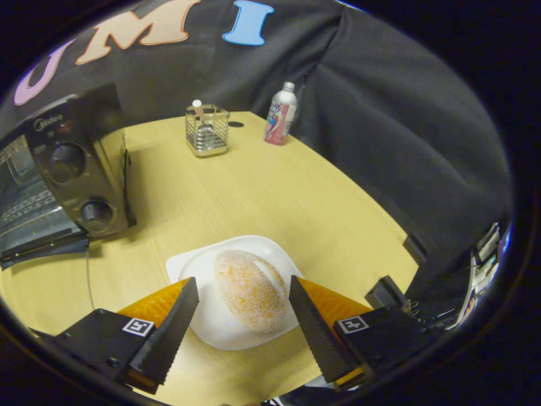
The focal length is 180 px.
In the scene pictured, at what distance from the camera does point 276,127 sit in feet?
1.421

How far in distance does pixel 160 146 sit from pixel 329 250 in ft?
1.370

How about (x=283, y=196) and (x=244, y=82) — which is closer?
(x=283, y=196)

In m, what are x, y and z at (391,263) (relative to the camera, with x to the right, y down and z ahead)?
(0.221, 0.116, 0.260)

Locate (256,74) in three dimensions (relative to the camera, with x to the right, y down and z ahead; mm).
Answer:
(-29, -556, 528)

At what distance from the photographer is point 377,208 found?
370 millimetres

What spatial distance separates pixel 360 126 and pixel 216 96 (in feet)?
1.799

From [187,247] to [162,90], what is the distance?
0.566 metres

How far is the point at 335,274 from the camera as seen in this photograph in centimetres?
22.0

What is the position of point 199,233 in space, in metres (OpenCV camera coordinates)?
(-0.088, 0.043, 0.215)

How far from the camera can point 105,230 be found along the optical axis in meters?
0.145

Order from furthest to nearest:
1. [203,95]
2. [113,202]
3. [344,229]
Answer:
[203,95] → [344,229] → [113,202]

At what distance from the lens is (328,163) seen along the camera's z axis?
46.6 centimetres

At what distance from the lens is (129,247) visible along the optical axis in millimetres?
168

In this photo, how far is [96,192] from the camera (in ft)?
0.380

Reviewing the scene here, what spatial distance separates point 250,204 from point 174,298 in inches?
7.81

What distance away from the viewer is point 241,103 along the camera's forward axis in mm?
618

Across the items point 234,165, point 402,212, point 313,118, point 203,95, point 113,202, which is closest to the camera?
point 113,202

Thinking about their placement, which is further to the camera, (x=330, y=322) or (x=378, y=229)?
(x=378, y=229)

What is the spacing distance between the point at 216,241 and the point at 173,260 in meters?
0.060

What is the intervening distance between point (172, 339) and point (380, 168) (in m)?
0.757

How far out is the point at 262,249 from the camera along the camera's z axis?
214mm
